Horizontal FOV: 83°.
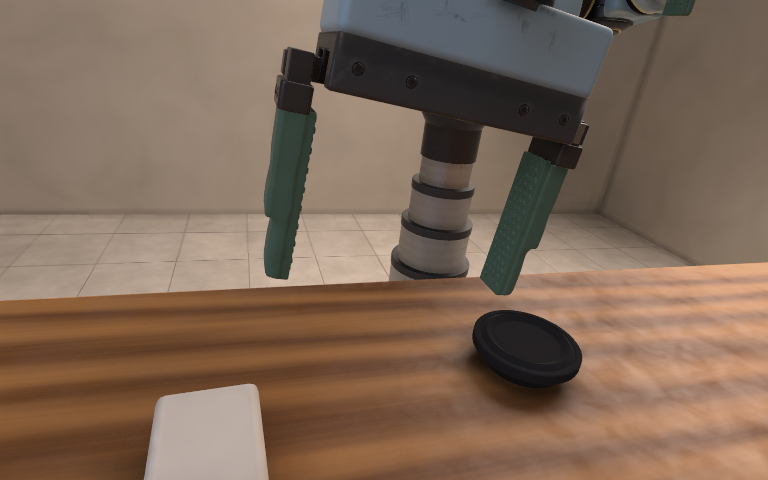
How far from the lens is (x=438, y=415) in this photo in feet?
1.074

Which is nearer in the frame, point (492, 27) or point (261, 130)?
point (492, 27)

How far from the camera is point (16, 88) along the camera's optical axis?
2.042 meters

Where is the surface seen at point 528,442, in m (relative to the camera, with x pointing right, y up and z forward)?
(0.104, -0.145, 0.314)

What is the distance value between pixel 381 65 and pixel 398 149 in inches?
102.37

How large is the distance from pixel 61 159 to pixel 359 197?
5.205 feet

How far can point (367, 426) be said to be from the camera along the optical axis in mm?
310

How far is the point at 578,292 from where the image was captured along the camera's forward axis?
53.0 cm

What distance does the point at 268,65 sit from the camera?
230.2 cm

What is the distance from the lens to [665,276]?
602 mm

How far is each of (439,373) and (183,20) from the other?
233.4cm

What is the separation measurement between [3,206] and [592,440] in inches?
112.39

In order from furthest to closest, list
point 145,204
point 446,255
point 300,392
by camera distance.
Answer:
1. point 145,204
2. point 446,255
3. point 300,392

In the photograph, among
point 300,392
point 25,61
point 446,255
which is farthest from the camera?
point 25,61

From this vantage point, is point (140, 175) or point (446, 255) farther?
point (140, 175)

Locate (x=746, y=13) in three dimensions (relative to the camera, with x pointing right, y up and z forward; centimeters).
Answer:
(196.8, 123.0, 237.3)

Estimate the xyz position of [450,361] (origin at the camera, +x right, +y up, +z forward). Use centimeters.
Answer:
(5.9, -10.7, 38.6)

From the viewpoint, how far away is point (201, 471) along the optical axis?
0.223 m

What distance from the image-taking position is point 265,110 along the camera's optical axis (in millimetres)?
2392

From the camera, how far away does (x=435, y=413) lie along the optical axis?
0.329m

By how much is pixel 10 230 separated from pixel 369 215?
6.077 ft

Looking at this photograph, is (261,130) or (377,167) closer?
(261,130)

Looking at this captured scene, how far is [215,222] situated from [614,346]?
7.694 ft
